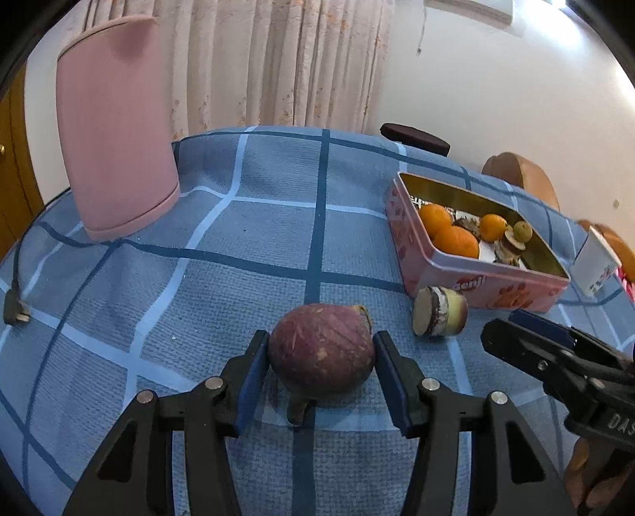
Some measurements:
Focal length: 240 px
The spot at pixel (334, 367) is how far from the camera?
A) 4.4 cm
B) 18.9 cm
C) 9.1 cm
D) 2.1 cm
C) 9.1 cm
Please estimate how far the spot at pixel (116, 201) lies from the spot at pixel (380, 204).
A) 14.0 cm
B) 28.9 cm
B) 28.9 cm
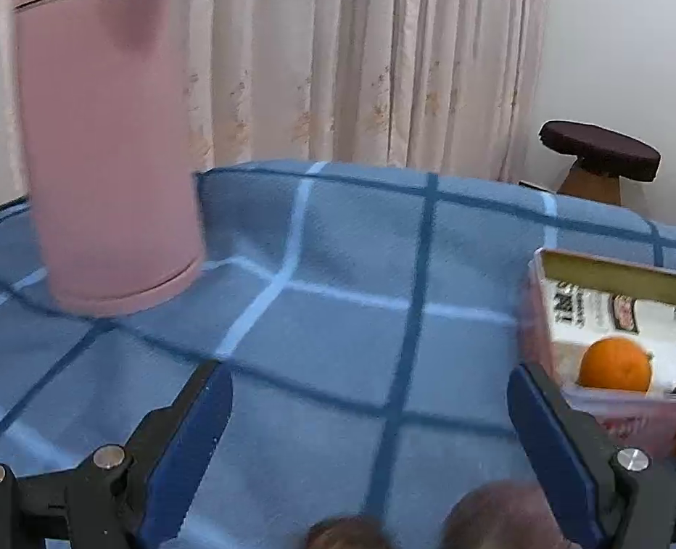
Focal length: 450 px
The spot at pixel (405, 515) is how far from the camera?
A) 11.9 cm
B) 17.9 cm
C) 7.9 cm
B) 17.9 cm
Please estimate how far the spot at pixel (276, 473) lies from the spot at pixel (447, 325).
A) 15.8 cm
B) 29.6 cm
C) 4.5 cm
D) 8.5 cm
A) 15.8 cm
